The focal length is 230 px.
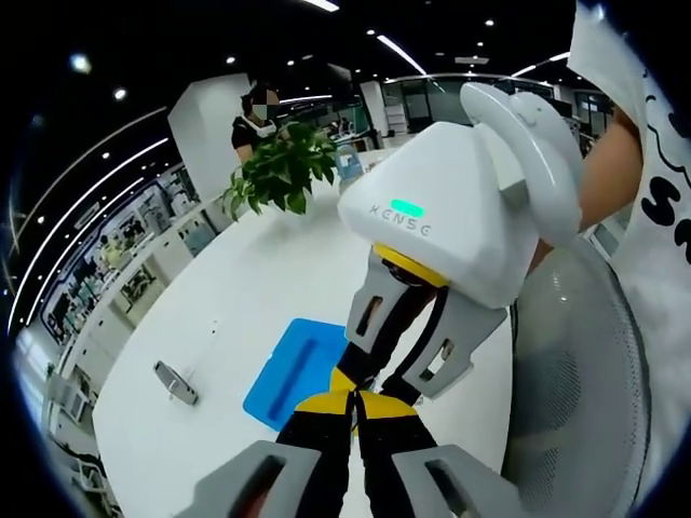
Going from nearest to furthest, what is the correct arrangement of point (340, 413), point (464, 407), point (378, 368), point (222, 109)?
1. point (340, 413)
2. point (378, 368)
3. point (464, 407)
4. point (222, 109)

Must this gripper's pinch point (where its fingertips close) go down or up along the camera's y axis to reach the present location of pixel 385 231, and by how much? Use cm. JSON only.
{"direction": "up", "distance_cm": 7.1}

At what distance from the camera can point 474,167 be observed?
0.050 metres

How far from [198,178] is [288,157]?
2.997 metres

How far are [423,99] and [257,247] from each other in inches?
209.28

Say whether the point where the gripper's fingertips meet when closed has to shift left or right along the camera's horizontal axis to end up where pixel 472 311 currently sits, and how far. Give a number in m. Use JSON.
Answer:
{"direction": "right", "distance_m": 0.052}

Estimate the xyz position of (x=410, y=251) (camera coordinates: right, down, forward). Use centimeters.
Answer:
(1.3, -0.7, 5.7)

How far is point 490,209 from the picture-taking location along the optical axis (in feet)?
0.158

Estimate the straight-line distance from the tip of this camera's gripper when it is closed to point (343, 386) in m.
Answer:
0.027

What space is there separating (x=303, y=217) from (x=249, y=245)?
22.0 centimetres

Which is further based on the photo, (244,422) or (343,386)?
(244,422)

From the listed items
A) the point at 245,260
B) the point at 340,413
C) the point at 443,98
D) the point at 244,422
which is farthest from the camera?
the point at 443,98

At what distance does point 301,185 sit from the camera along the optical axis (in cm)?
60.5

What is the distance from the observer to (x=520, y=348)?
10.79 inches

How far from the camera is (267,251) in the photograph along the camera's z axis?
2.157ft

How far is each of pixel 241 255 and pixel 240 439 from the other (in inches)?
23.31

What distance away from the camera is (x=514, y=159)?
0.044 meters

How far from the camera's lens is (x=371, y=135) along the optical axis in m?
1.691

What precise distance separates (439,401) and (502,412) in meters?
0.086

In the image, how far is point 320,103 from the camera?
4057 mm

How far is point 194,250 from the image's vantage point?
254.2cm

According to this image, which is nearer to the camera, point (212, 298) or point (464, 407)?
point (464, 407)

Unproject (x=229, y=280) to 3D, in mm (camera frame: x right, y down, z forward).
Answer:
(-382, 2, 598)

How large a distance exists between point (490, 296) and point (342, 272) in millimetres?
436

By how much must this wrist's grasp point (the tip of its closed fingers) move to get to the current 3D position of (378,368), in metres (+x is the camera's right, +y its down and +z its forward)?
(0.009, -0.003, 0.019)

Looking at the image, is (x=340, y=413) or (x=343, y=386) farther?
(x=343, y=386)

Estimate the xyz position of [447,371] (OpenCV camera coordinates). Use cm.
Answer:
(4.7, 4.9, 10.7)
